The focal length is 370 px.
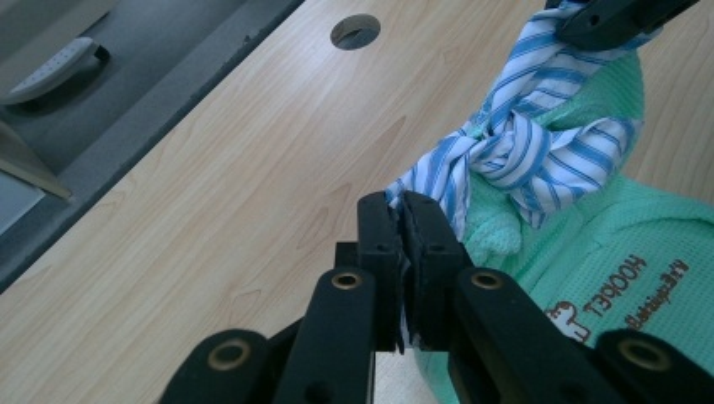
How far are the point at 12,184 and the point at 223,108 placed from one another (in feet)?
3.45

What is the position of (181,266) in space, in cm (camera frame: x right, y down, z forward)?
(-13.3, 4.9, 27.5)

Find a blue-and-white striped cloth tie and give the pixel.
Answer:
(522, 143)

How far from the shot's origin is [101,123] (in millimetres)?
1238

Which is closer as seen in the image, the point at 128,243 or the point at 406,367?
the point at 406,367

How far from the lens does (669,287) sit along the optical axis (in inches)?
7.74

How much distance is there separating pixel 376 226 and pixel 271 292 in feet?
0.60

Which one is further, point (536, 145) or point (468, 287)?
point (536, 145)

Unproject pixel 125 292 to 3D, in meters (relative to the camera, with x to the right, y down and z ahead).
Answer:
(-0.177, 0.068, 0.276)

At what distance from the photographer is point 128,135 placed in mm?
1182

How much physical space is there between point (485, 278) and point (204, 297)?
9.33 inches

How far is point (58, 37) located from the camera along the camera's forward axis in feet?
3.18

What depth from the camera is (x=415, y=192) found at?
0.10 metres

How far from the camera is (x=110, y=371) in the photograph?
0.822 ft

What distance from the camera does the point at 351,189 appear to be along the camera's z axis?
27.3 cm

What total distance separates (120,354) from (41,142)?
1.42 meters

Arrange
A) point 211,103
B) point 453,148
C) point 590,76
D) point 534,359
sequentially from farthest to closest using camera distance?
point 211,103
point 590,76
point 453,148
point 534,359

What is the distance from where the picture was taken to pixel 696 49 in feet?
0.86
